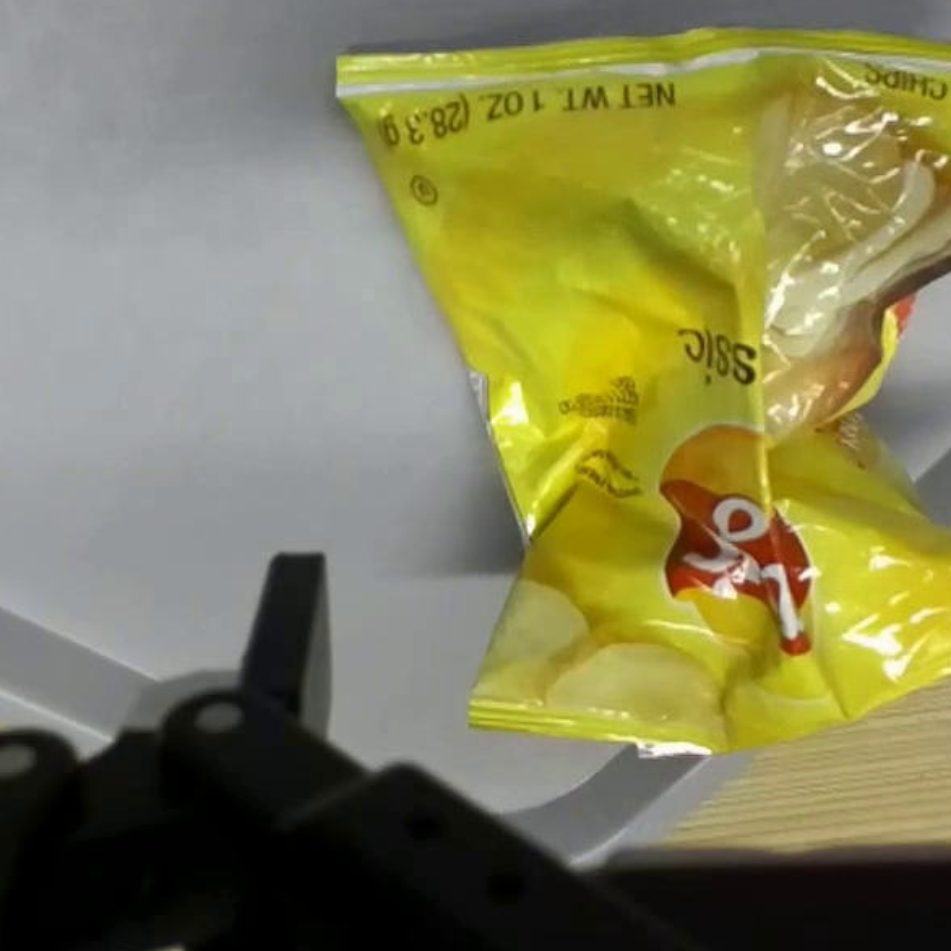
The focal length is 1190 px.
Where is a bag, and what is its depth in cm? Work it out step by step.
Position in the image: (623, 262)
Edges: (709, 29), (760, 746)
Span in pixels = √((760 - 709)² + (746 - 29)²) = 719 px
Physical span ≈ 15.0 cm
Depth = focal length · physical span / span in pixels = 1190 · 15.0 / 719 = 24.8 cm
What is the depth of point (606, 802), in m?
0.341
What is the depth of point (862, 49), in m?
0.213
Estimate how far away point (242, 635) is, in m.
0.314
